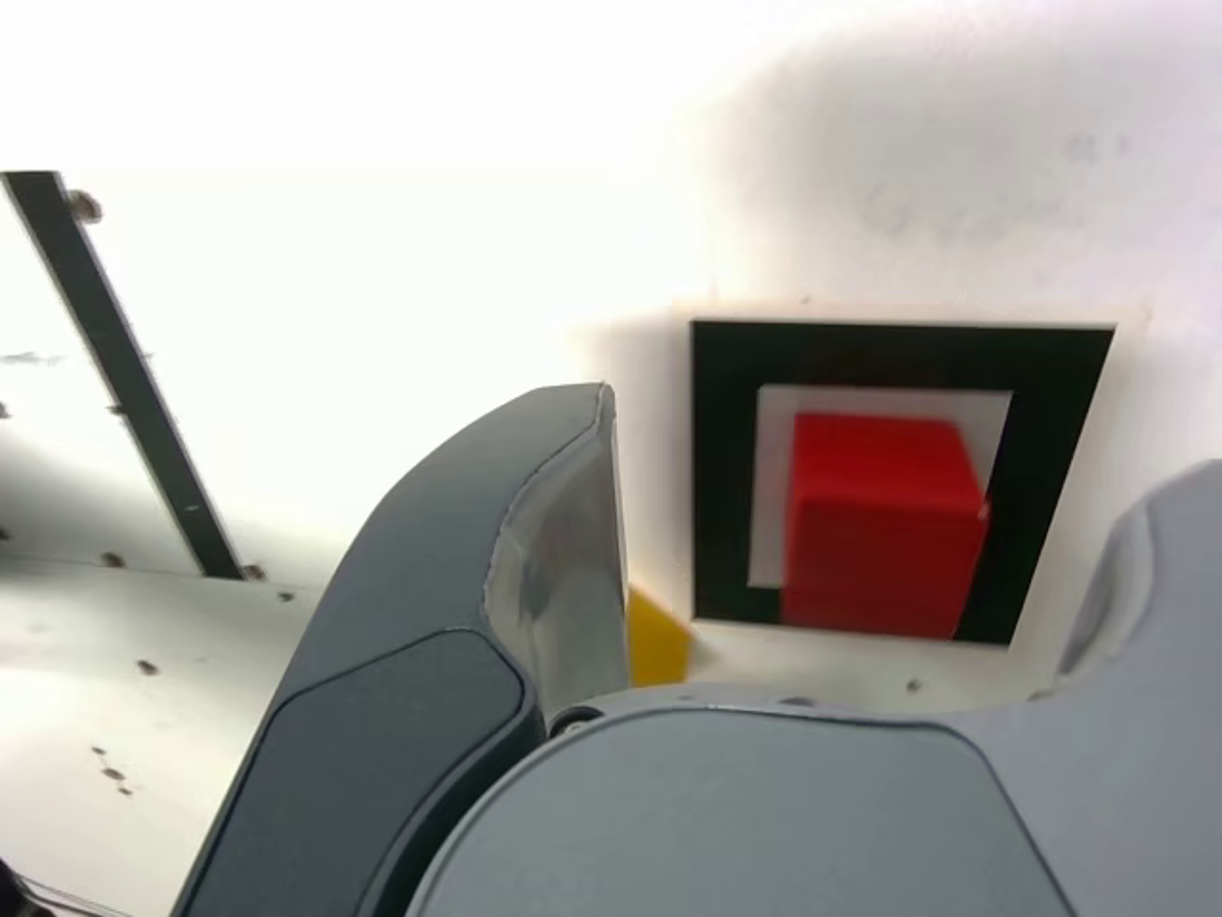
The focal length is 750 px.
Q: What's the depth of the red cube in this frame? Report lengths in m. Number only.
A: 0.165
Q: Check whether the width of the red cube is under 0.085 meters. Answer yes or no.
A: Yes.
